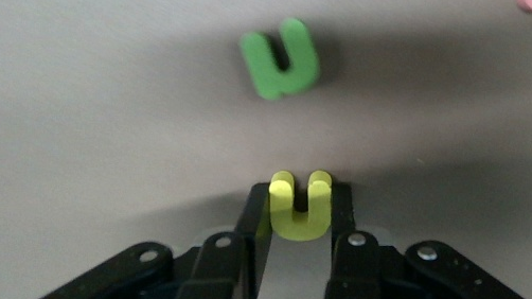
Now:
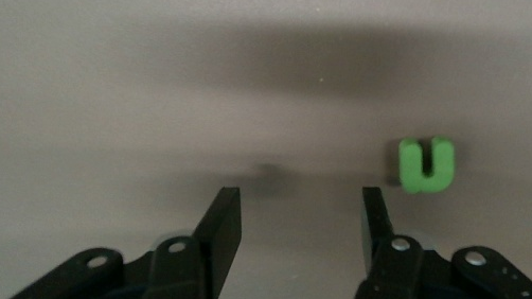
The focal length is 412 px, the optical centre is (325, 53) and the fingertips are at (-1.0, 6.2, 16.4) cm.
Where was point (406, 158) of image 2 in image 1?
[251, 56]
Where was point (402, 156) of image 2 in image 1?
[247, 55]
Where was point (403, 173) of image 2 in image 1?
[254, 76]
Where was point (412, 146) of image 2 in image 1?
[252, 37]
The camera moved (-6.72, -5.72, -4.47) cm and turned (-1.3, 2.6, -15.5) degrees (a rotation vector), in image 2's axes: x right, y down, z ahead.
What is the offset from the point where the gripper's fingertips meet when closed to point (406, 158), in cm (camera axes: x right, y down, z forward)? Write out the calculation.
Same point in image 1: (251, 56)
Lens distortion: small
With the camera's turn undone = (251, 56) rotated by (1.3, -2.6, 15.5) degrees = (235, 24)
Disparity in x = 235 − 406 = -171 px
Pixels from centre = 235 − 325 = -90 px
Depth = (focal length × move right − pixels from centre × move ahead) / disparity = (412 × (-6.72) − (-90) × (-4.47)) / (-171) = (-2768.64 − 402.3) / (-171) = -3170.94 / (-171) = 18.5 cm
Right of the camera = (x − centre x) × depth / focal length = (406 − 325) × 18.5 / 412 = 3.6 cm
Down from the camera = (y − centre y) × depth / focal length = (158 − 53) × 18.5 / 412 = 4.7 cm
Offset = (right, down, depth) − fingertips = (3.6, 4.7, 18.5) − (-1.0, 6.2, 16.4) = (4.6, -1.5, 2.1) cm
Between the fingers? no
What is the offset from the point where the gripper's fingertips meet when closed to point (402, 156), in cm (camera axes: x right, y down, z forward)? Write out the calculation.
Same point in image 1: (247, 55)
Lens distortion: small
With the camera's turn undone = (247, 55) rotated by (1.3, -2.6, 15.5) degrees = (231, 22)
Disparity in x = 231 − 402 = -171 px
Pixels from centre = 231 − 325 = -94 px
Depth = (focal length × move right − pixels from centre × move ahead) / disparity = (412 × (-6.72) − (-94) × (-4.47)) / (-171) = (-2768.64 − 420.18) / (-171) = -3188.82 / (-171) = 18.6 cm
Right of the camera = (x − centre x) × depth / focal length = (402 − 325) × 18.6 / 412 = 3.5 cm
Down from the camera = (y − centre y) × depth / focal length = (156 − 53) × 18.6 / 412 = 4.7 cm
Offset = (right, down, depth) − fingertips = (3.5, 4.7, 18.6) − (-1.0, 6.2, 16.4) = (4.5, -1.5, 2.2) cm
Between the fingers? no
